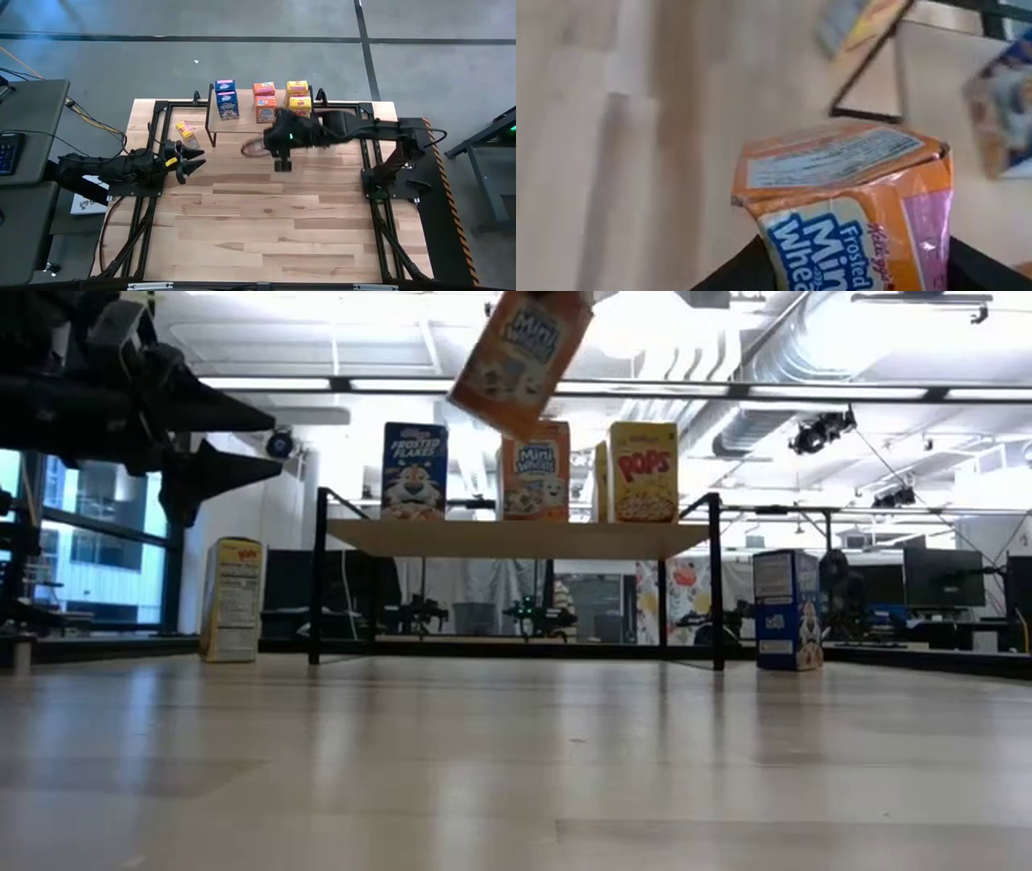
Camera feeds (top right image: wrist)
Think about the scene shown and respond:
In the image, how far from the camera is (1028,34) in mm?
288

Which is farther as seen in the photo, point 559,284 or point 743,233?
point 743,233

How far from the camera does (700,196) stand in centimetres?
42.5

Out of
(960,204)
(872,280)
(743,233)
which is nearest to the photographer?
(872,280)

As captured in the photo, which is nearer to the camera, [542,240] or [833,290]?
[833,290]

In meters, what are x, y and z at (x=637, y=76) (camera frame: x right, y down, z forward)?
(-0.121, -0.062, 0.457)

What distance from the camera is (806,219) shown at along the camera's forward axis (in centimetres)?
8.6

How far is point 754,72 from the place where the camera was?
19.29 inches

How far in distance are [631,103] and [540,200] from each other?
0.11 meters

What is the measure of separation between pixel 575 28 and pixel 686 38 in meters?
0.10

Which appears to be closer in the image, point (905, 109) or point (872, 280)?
point (872, 280)

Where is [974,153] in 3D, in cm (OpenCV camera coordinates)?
(13.7, 0.6, 32.9)

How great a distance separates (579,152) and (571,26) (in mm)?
122

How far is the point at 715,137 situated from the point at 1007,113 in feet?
0.82

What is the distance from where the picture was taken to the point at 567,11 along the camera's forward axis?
0.47 metres

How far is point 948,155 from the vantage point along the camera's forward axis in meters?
0.09

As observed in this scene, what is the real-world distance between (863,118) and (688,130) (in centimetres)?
17.7

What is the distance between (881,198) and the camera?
0.280 ft

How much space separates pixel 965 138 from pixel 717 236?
0.21 metres

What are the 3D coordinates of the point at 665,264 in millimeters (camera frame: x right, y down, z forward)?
(-85, 94, 396)

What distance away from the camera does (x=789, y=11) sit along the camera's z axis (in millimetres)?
531

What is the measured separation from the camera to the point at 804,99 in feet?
1.61

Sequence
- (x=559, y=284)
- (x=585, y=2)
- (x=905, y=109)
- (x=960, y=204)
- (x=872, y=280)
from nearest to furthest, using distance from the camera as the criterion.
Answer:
(x=872, y=280) < (x=960, y=204) < (x=905, y=109) < (x=559, y=284) < (x=585, y=2)
